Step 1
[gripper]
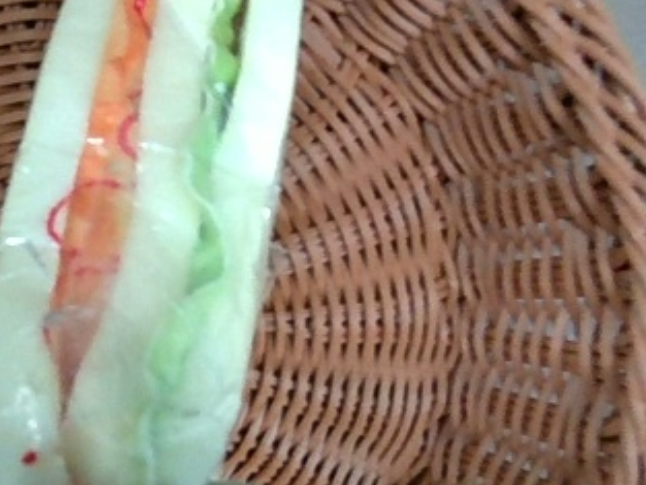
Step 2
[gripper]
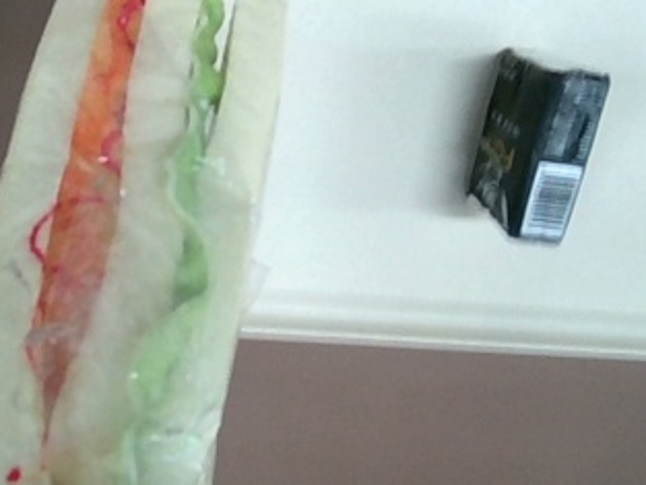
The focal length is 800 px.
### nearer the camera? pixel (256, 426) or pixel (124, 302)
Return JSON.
{"result": "pixel (124, 302)"}

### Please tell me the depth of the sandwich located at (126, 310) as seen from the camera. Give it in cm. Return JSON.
{"result_cm": 13.4}

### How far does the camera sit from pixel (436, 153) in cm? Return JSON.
{"result_cm": 39.1}

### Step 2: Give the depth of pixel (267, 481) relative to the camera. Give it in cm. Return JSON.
{"result_cm": 44.5}

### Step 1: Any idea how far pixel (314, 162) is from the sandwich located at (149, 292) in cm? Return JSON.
{"result_cm": 9.4}

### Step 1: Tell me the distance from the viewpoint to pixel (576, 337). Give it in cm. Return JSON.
{"result_cm": 20.7}

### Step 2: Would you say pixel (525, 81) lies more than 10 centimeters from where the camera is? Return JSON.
{"result": true}

